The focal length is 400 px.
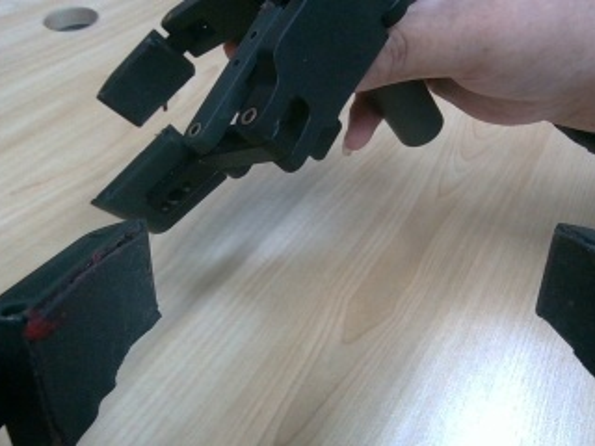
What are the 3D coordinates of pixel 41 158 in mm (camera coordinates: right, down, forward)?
(-176, -44, 280)

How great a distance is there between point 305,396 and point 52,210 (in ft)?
0.626

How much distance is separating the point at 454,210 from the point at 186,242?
0.175 meters

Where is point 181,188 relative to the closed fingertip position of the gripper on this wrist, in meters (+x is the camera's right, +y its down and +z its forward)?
(-0.051, -0.018, 0.019)

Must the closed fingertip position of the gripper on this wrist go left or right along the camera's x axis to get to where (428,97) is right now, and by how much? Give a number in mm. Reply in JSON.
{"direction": "right", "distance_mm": 49}

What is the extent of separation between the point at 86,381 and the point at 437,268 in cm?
20.9

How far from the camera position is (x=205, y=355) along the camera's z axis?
0.202m

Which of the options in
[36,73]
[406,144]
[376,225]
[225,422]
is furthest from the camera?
[36,73]

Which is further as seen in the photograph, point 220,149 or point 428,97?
point 428,97

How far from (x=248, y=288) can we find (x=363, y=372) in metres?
0.076

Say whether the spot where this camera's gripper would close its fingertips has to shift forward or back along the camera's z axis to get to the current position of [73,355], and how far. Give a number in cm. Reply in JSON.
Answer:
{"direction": "back", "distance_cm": 4.7}

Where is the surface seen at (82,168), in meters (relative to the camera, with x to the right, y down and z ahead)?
(-0.146, -0.037, 0.276)

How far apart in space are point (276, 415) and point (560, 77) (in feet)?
0.634

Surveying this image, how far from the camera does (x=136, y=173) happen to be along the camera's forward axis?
0.412 ft

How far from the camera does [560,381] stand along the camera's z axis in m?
0.201

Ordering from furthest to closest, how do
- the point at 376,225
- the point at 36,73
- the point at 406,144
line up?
the point at 36,73 → the point at 376,225 → the point at 406,144

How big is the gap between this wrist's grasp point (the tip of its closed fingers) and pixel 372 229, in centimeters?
14.7

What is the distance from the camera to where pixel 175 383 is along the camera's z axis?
193 mm

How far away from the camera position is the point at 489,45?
0.480 ft

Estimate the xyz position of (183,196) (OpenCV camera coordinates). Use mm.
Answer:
(-37, -9, 133)

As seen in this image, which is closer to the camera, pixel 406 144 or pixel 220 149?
pixel 220 149

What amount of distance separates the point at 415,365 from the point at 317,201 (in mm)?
117

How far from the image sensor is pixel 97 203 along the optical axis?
0.425 ft

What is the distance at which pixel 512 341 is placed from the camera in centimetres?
21.3

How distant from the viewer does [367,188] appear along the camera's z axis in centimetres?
27.6

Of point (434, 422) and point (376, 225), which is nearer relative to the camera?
point (434, 422)

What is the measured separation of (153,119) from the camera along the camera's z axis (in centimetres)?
30.9
